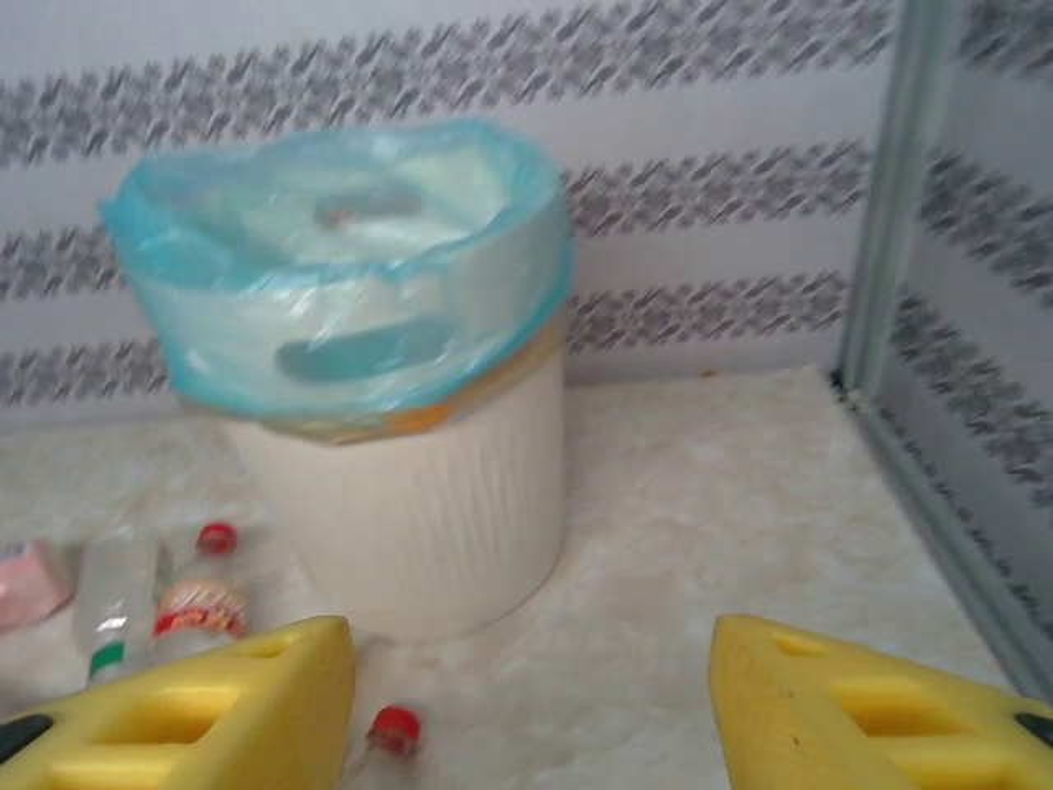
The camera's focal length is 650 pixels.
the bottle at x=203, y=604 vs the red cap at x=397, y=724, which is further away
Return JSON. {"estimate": "bottle"}
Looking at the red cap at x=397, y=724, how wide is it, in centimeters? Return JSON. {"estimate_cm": 3.0}
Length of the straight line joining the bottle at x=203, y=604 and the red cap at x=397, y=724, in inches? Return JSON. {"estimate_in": 6.8}
